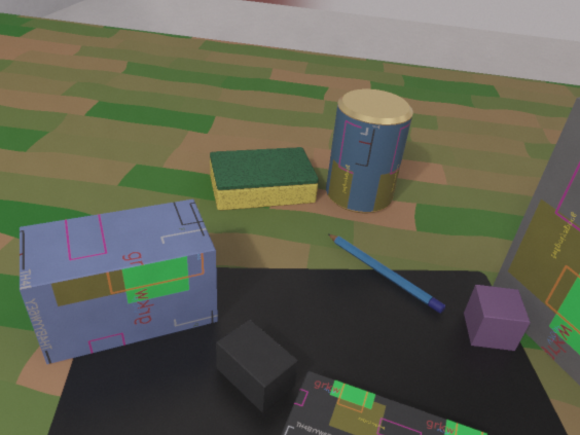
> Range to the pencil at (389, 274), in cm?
45.4cm
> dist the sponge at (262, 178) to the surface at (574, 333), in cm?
30.9cm
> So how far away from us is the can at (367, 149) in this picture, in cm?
48.8cm
